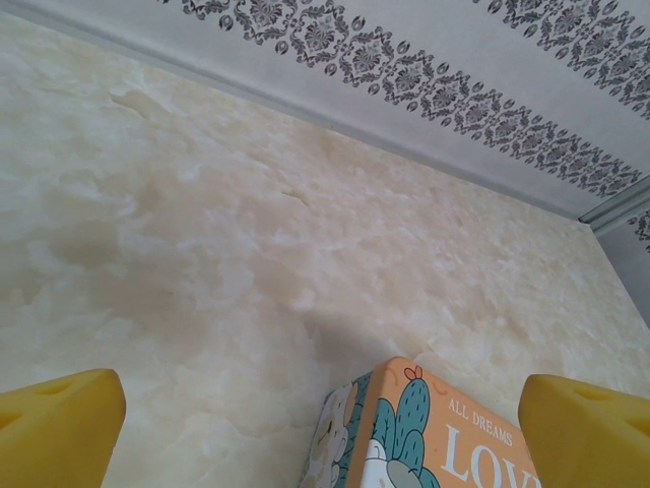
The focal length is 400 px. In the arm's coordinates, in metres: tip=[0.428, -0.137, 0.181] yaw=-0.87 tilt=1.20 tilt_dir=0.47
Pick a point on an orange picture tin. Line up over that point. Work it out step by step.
Orange picture tin: at (396, 429)
Where the gripper would land: (157, 485)
Error right in the image ≈ 0.097 m
Error up in the image ≈ 0.024 m
Image right, in the arm's axes = (cos(yaw), sin(yaw)) = (cos(-0.87), sin(-0.87)) = (0.645, -0.764)
Image up, in the arm's axes = (-sin(yaw), cos(yaw)) = (0.764, 0.645)
Move = error right × image right + error up × image up = 0.097 × (0.645, -0.764) + 0.024 × (0.764, 0.645) = (0.081, -0.059) m
Goal = tip + move = (0.428, -0.137) + (0.081, -0.059) = (0.509, -0.196) m
Distance to move = √(0.081² + (-0.059)²) = 0.100 m
Lined up to begin with (within 0.02 m)? 0.100 ≥ 0.02, so no
